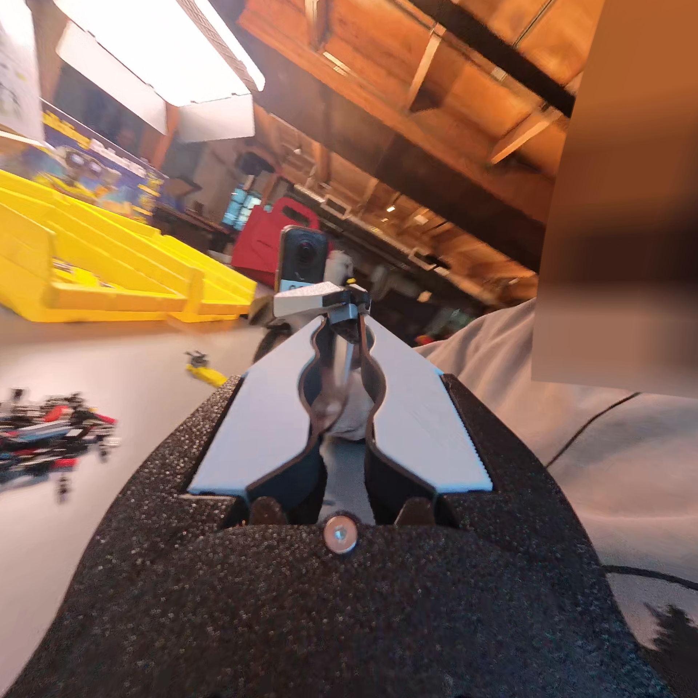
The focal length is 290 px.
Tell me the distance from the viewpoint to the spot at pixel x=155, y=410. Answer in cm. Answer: 28.3 centimeters
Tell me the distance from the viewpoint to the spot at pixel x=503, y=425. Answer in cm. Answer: 7.9 centimeters
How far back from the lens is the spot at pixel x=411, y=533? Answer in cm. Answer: 5.2 centimeters
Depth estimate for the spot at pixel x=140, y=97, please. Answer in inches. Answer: 23.1 inches
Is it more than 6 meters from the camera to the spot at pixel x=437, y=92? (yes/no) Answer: No
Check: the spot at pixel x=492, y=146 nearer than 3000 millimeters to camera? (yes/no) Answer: No
